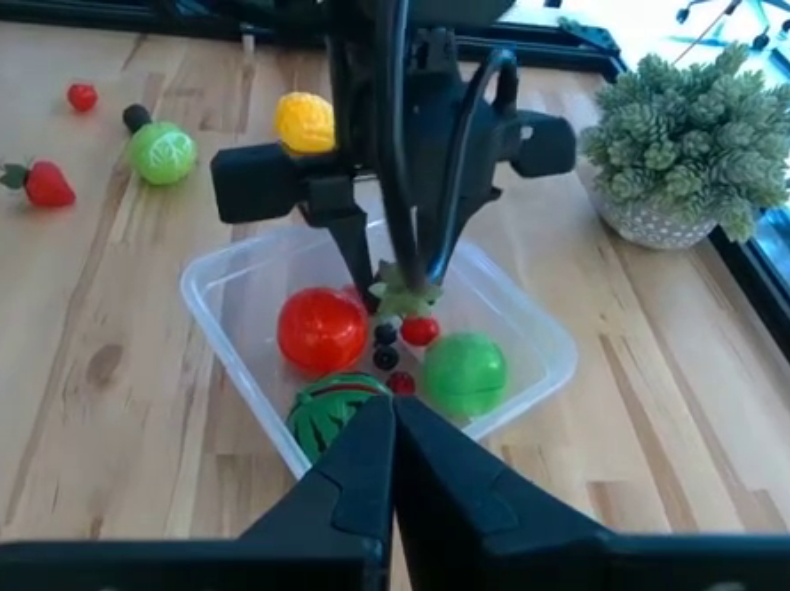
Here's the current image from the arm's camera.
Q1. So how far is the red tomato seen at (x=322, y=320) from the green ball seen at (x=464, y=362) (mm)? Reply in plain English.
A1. Straight-line distance, the red tomato seen at (x=322, y=320) to the green ball seen at (x=464, y=362): 82 millimeters.

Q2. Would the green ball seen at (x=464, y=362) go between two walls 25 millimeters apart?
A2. No.

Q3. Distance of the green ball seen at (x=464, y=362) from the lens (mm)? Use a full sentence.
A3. From the viewpoint of this photo, the green ball seen at (x=464, y=362) is 304 millimeters away.

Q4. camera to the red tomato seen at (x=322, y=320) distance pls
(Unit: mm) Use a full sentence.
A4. Judging by eye, the red tomato seen at (x=322, y=320) is 326 millimeters from the camera.

